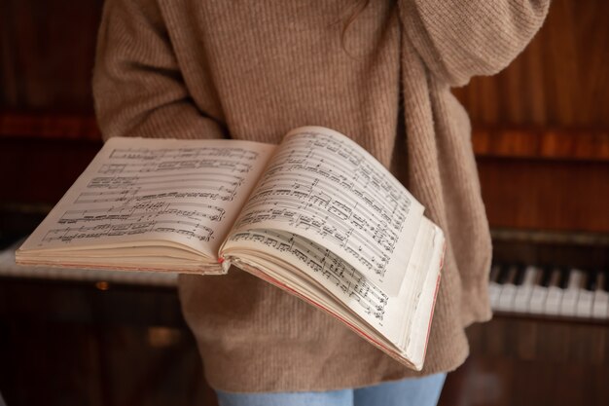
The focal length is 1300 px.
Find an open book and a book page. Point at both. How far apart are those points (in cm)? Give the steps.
Open book: pixel (258, 226), depth ≈ 115.4 cm
Book page: pixel (155, 196), depth ≈ 125.1 cm
Difference in the image plane ≈ 10.6 cm
Depth difference = 125.1 - 115.4 = 9.7 cm
Straight-line distance = √(difference in the image plane² + depth difference²) = √(10.6² + 9.7²) = 14.4 cm
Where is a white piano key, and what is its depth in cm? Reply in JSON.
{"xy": [525, 290], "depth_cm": 191.9}
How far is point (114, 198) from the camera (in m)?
1.260
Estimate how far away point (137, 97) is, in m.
1.449
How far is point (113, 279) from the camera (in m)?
2.054
